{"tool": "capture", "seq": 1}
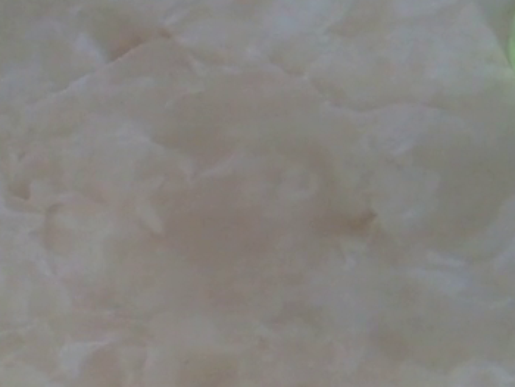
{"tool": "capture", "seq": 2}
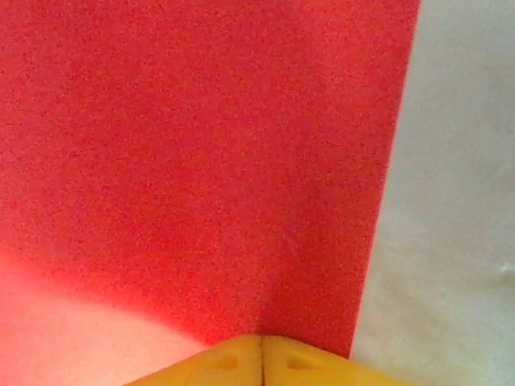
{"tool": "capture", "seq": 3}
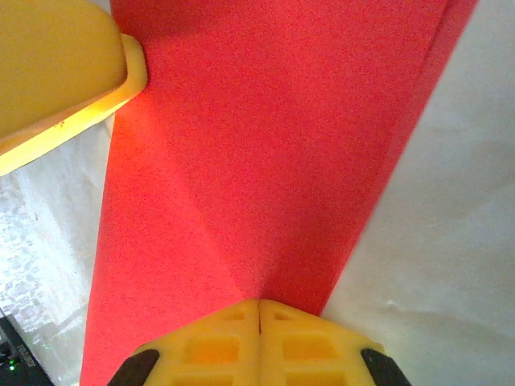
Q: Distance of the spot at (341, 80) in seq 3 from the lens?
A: About 0.062 meters from the camera.
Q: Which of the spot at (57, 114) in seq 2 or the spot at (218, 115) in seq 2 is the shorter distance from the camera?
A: the spot at (218, 115) in seq 2
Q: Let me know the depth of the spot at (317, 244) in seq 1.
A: Close to 0.220 meters.
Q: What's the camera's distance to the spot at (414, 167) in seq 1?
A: 0.222 meters from the camera.
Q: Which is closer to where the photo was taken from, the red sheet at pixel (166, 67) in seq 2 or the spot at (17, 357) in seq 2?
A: The red sheet at pixel (166, 67) in seq 2, it seems.
